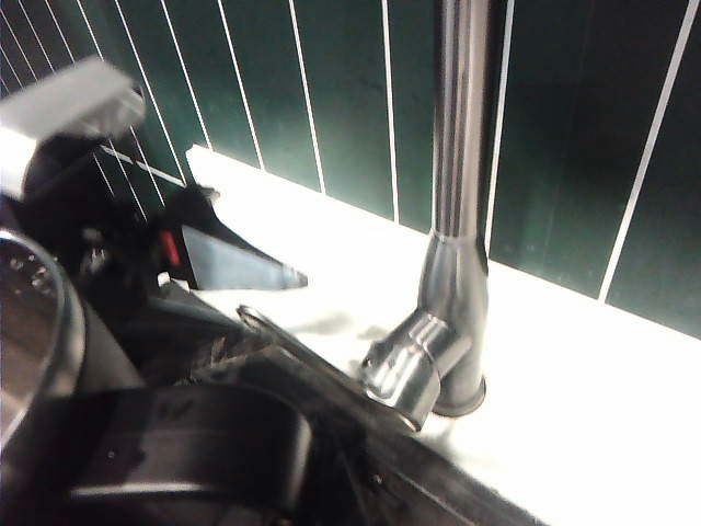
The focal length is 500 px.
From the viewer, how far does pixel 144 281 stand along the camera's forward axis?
0.799 feet

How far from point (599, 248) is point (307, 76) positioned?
0.223 meters

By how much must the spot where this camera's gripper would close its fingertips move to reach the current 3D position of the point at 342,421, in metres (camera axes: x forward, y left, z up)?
(0.233, 0.001, -0.068)

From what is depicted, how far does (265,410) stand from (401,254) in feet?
0.982

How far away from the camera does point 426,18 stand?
271 millimetres

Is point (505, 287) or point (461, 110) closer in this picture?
point (461, 110)

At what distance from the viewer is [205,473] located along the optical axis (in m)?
0.074

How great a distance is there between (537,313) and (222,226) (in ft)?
0.712

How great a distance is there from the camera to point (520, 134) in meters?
0.288

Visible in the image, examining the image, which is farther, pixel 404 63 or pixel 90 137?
pixel 404 63

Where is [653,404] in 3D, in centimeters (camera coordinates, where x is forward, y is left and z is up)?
(31.7, -18.8, -9.1)

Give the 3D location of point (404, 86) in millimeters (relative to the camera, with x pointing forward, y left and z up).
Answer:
(304, -29, 107)

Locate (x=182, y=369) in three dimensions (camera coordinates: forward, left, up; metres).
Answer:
(0.221, 0.077, -0.048)

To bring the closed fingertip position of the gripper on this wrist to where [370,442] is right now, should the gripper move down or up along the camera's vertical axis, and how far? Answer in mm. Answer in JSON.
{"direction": "down", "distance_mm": 77}

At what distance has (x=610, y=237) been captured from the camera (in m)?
0.289

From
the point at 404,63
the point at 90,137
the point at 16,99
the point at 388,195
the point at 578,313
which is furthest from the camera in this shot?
the point at 388,195

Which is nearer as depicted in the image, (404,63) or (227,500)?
(227,500)

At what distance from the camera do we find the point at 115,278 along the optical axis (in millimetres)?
237

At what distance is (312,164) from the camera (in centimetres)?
40.5

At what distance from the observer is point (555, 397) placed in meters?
0.332

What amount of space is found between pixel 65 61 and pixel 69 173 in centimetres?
48.7

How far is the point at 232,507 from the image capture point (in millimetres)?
73

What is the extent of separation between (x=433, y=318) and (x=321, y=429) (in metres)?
0.115

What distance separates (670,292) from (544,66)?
0.145 m

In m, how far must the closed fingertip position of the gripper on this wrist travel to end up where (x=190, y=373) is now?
0.143

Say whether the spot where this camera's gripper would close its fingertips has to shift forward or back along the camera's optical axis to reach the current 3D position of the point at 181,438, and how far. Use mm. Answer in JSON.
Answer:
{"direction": "back", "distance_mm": 18}

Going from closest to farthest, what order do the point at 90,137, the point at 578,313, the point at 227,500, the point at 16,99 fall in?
the point at 227,500 < the point at 16,99 < the point at 90,137 < the point at 578,313
